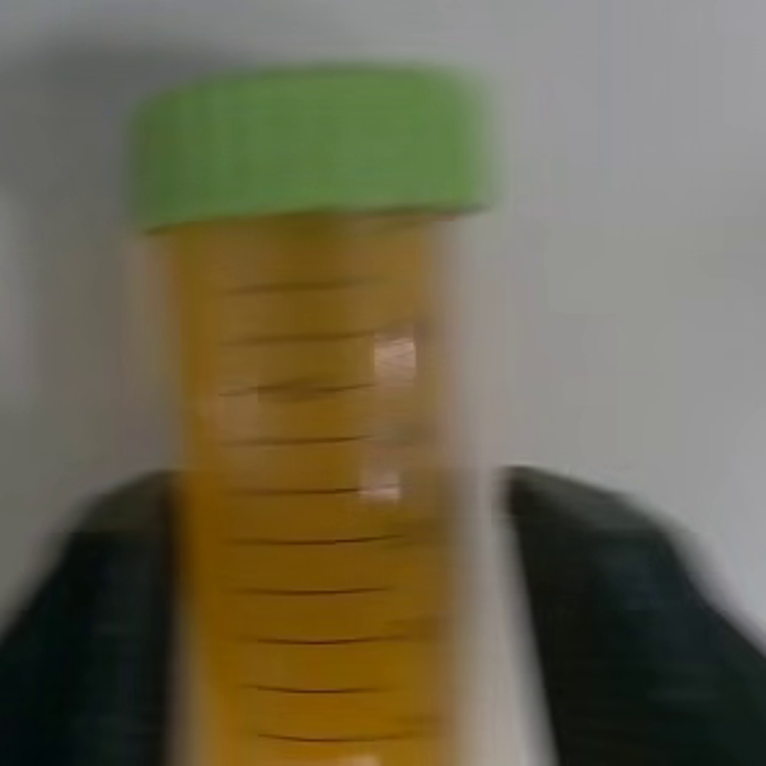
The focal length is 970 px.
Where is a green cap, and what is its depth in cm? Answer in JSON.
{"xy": [310, 144], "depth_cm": 8.4}
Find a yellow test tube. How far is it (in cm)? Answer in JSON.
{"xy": [319, 638], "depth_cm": 9.4}
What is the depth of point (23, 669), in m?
0.072
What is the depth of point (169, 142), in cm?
8.8
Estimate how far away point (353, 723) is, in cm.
9.6
